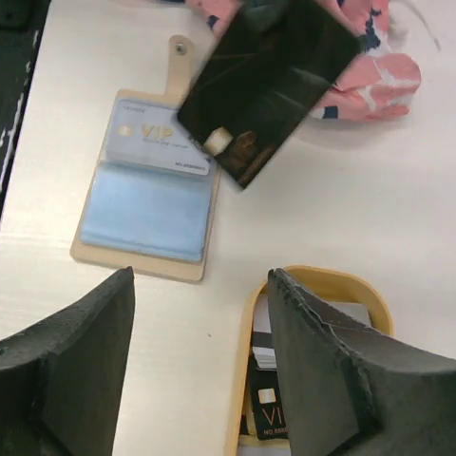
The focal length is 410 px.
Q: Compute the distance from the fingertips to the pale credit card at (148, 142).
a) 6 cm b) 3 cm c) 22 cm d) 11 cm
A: c
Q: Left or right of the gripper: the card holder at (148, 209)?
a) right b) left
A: b
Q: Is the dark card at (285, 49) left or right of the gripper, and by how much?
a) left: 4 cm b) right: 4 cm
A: b
